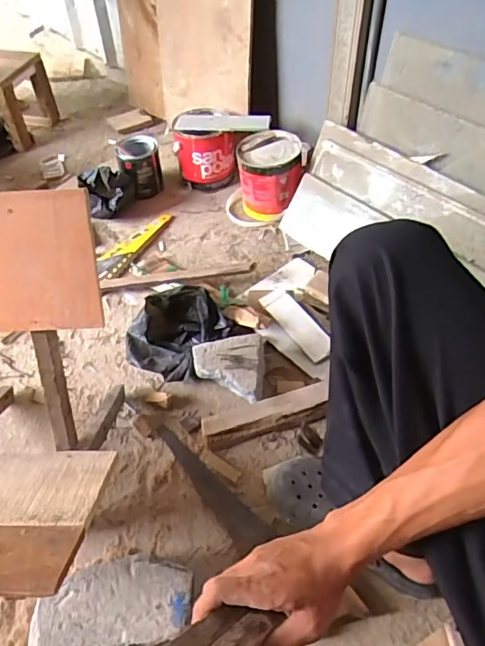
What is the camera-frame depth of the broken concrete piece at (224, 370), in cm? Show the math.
Edge pixels: (193, 367), (265, 367)
True size across the line of sight ≈ 12.8 cm
Size in the image = 265 − 193 = 72 px
Focal length ≈ 510 px
Distance from the camera = focal length × true size ÷ size in the image = 510 × 12.8 ÷ 72 = 90.7 cm
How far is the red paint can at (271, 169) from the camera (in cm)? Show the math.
Edge pixels: (271, 129), (271, 219)
True size across the line of sight ≈ 21.9 cm
Size in the image = 219 − 129 = 90 px
Distance from the camera = focal length × true size ÷ size in the image = 510 × 21.9 ÷ 90 = 124.1 cm
